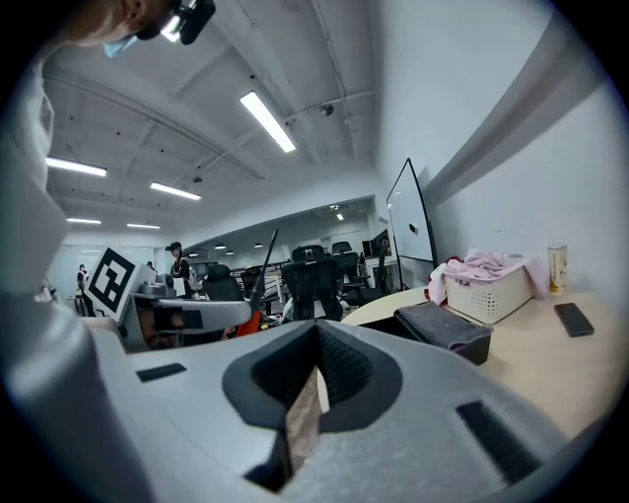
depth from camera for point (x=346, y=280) It's 253.1 centimetres away.
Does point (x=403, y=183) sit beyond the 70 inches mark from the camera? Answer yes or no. No
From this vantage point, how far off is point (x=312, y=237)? 445.2 centimetres from the camera.
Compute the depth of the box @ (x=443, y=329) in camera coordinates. Depth: 23.5 centimetres.
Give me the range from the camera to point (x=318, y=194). Maybe 326.1 centimetres.
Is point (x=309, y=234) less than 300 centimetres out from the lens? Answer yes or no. No
